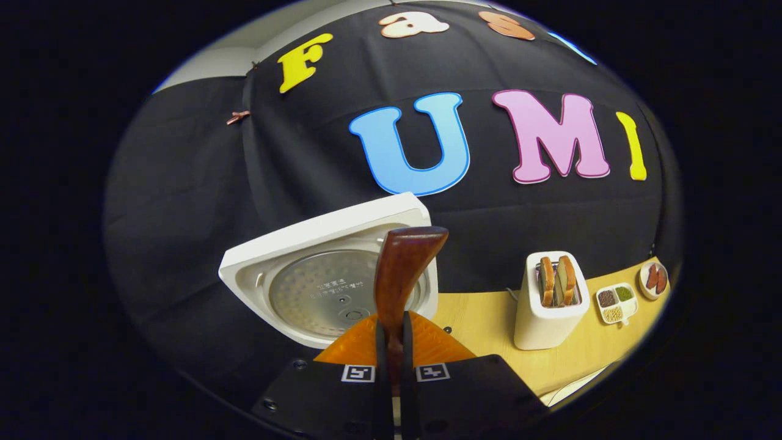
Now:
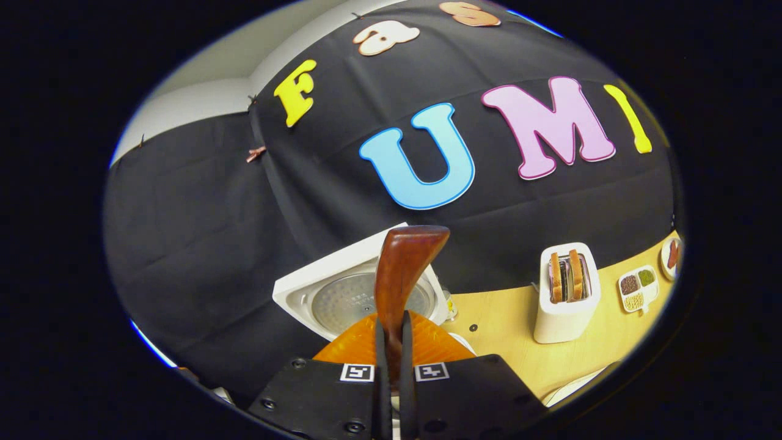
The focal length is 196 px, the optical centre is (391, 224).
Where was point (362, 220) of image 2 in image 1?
[334, 196]
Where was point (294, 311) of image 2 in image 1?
[244, 294]
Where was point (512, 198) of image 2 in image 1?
[501, 199]
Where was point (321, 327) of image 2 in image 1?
[278, 319]
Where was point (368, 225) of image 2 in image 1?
[340, 202]
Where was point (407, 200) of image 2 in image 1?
[390, 183]
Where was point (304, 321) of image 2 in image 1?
[256, 308]
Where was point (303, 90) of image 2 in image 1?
[309, 60]
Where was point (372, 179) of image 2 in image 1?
[357, 156]
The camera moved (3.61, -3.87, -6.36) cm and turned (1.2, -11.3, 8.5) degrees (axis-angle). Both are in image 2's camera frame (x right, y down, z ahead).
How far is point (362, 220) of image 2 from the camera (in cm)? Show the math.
Same point in image 1: (334, 196)
Lens distortion: small
Without the rotation = (334, 196) rotated by (-1.2, 11.3, -8.5) degrees = (371, 207)
Shift in y = 207 - 220 = -13 px
Pixels from centre = 207 - 224 = -17 px
Depth = (focal length · move down - pixels from centre · move ahead) / shift = (196 · (-3.87) - (-17) · (-6.36)) / (-13) = (-758.52 - 108.12) / (-13) = -866.64 / (-13) = 66.7 cm
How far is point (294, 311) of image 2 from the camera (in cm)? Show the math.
Same point in image 1: (244, 294)
Lens distortion: too large to triangulate
Estimated depth ≈ 24.2 cm
